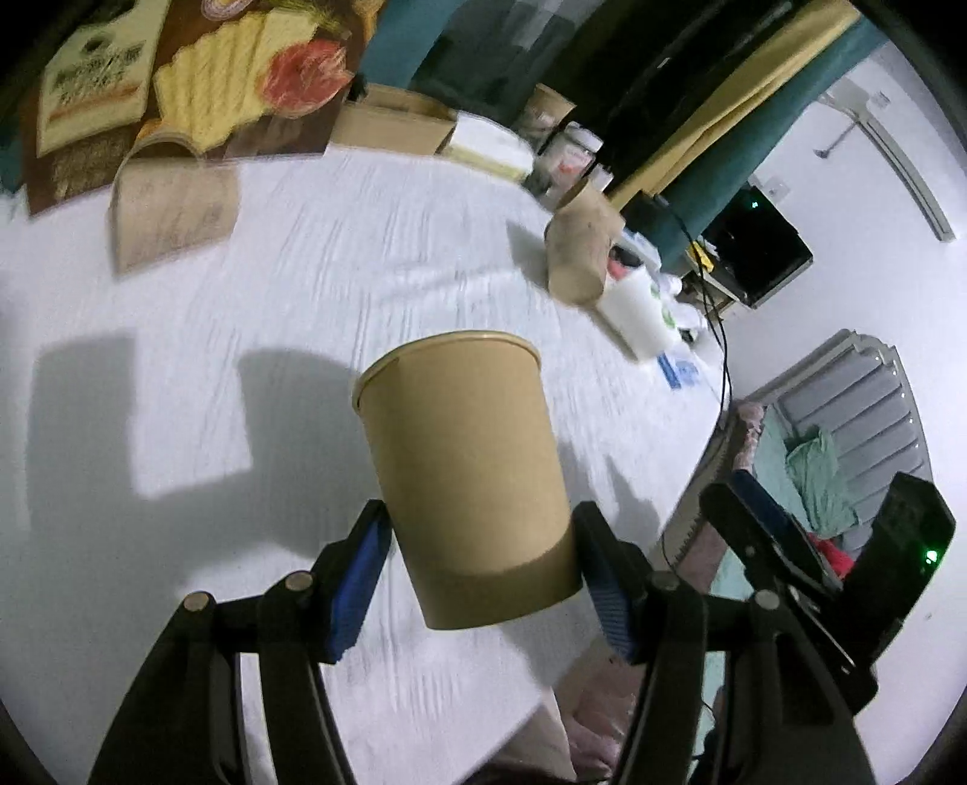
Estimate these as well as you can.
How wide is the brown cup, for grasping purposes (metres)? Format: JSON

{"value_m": 0.054}

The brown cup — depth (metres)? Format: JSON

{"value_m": 0.094}

